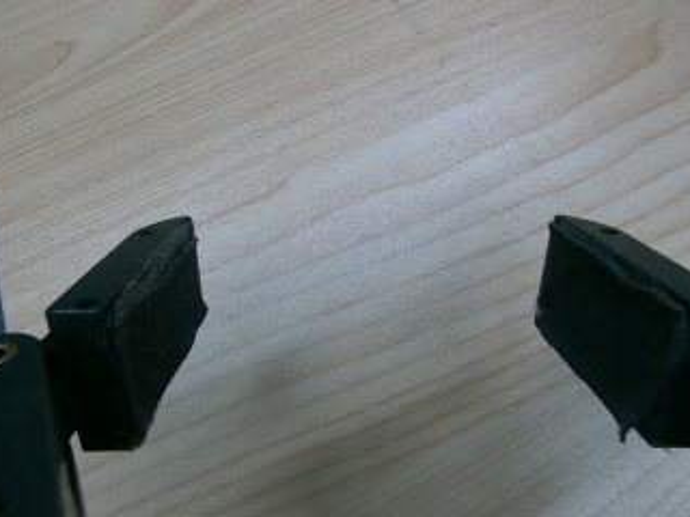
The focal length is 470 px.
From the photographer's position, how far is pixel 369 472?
0.109 metres

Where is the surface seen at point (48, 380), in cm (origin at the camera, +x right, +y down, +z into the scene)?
(-4.0, 1.6, 6.1)

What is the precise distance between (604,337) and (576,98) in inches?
3.69

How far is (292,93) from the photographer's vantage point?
155 mm

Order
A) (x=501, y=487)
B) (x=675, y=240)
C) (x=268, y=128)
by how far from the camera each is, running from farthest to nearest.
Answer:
(x=268, y=128) → (x=675, y=240) → (x=501, y=487)

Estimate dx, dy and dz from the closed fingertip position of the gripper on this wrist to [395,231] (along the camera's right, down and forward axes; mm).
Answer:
(11, -3, 25)

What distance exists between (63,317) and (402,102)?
0.118 metres

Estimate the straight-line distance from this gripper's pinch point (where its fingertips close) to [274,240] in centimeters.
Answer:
3.5

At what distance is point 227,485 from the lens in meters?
0.110

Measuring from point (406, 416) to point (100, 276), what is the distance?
0.247 ft

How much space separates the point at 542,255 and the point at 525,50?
2.92 inches

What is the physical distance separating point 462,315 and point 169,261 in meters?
0.074

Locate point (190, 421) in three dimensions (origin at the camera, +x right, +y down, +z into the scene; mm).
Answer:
(-39, 41, 116)

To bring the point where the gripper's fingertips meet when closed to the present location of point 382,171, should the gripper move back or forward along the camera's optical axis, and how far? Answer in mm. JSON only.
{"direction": "forward", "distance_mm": 33}

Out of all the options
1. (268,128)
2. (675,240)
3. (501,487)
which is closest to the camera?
(501,487)

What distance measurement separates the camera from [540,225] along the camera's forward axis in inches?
5.14

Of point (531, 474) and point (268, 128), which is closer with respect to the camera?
point (531, 474)

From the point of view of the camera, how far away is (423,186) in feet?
0.452

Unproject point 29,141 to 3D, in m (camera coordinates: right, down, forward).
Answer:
(-0.106, -0.039, 0.154)

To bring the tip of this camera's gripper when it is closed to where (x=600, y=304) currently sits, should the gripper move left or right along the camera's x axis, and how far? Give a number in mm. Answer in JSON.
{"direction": "right", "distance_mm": 43}

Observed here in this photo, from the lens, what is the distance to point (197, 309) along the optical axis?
3.82 inches

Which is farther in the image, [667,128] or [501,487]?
[667,128]

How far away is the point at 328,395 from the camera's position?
117 mm

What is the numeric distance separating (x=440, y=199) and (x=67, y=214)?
113 mm

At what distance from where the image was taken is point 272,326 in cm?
12.4

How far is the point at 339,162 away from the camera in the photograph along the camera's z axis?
0.469 ft

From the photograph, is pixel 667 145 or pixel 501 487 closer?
pixel 501 487
